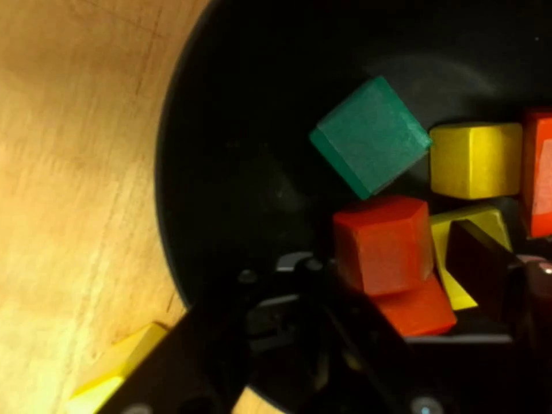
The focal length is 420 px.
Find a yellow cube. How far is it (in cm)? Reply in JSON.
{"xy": [476, 148], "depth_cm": 15.1}
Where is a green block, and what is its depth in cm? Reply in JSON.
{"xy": [370, 137], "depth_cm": 14.8}
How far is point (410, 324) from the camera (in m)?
0.15
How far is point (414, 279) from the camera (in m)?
0.14
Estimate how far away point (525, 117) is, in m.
0.15
